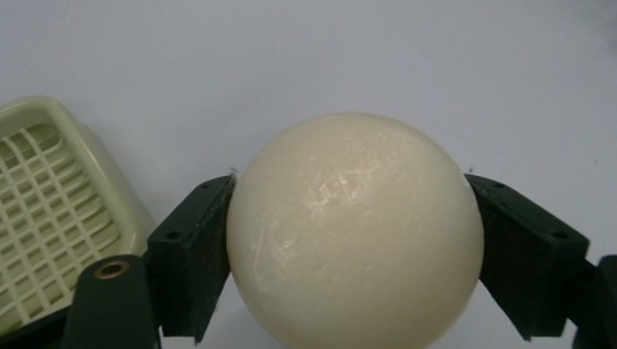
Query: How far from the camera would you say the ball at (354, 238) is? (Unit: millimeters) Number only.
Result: 70
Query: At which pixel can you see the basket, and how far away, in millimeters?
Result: (49, 224), 163 mm
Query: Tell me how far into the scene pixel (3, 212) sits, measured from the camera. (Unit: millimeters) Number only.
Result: 166
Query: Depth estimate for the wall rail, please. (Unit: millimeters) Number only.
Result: Not in view.
